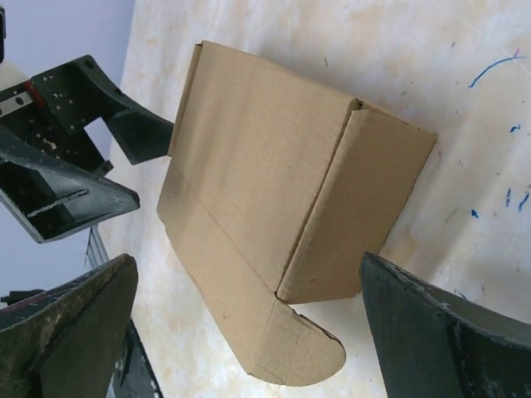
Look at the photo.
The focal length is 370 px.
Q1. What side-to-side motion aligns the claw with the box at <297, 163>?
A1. right: 0.021 m

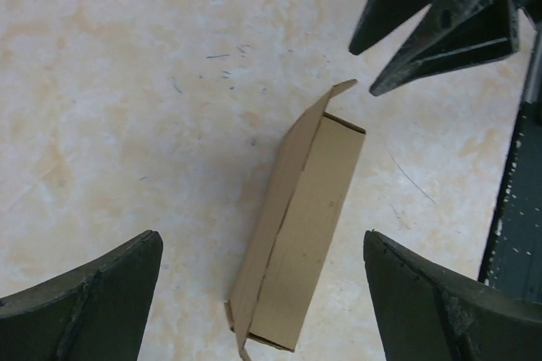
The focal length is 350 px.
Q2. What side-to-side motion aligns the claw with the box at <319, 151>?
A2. right: 0.045 m

